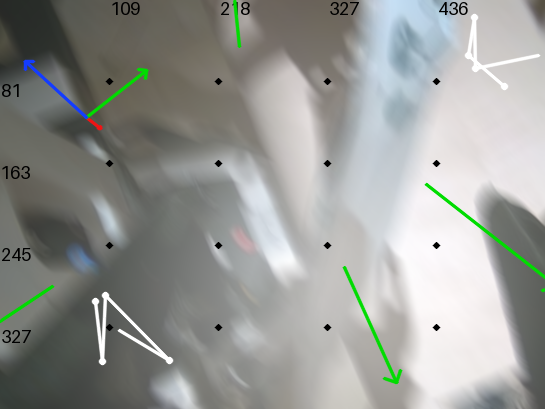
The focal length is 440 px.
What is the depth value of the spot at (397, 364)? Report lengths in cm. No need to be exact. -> approx. 28 cm
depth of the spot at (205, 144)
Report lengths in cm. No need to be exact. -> approx. 84 cm
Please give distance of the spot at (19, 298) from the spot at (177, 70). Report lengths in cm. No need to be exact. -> approx. 100 cm
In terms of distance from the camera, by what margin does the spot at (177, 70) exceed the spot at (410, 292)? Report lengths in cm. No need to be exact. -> approx. 84 cm
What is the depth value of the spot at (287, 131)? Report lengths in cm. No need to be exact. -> approx. 31 cm
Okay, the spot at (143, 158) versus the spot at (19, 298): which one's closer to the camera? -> the spot at (19, 298)
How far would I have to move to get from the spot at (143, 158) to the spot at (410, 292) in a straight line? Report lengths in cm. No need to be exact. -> approx. 67 cm
